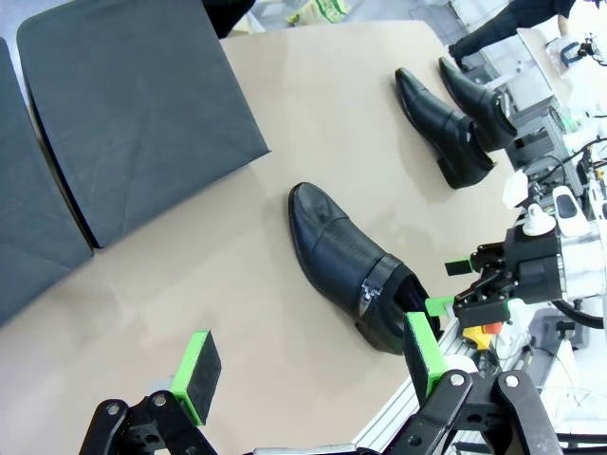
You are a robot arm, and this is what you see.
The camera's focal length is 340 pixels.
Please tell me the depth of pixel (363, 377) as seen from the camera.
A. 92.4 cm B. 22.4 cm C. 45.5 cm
C.
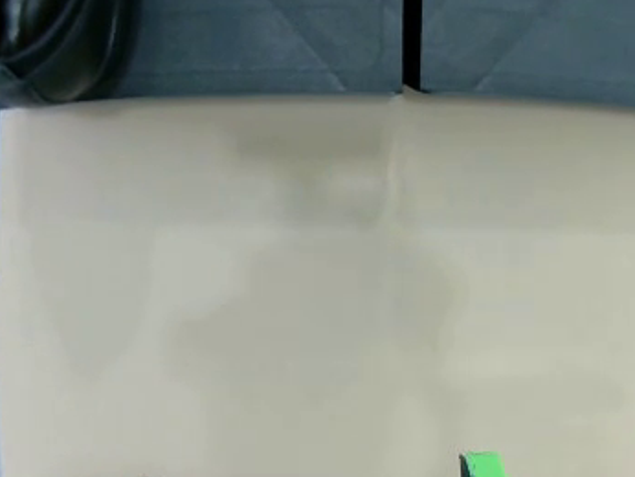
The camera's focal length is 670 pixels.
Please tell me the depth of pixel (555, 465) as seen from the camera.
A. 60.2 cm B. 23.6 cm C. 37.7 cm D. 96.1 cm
C.
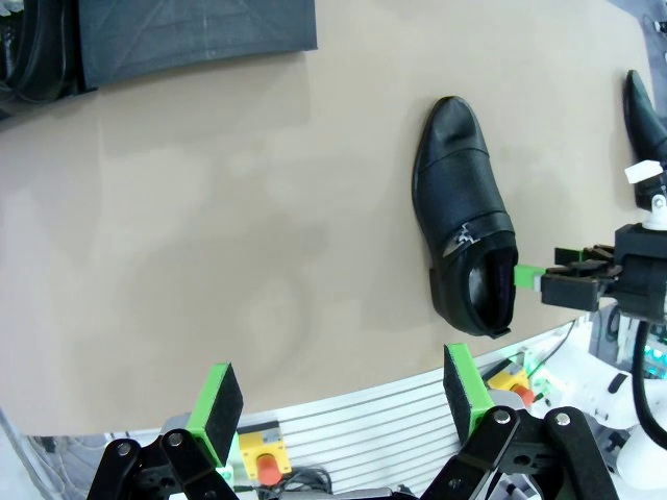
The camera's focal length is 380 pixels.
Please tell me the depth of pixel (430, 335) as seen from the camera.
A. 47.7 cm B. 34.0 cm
A.
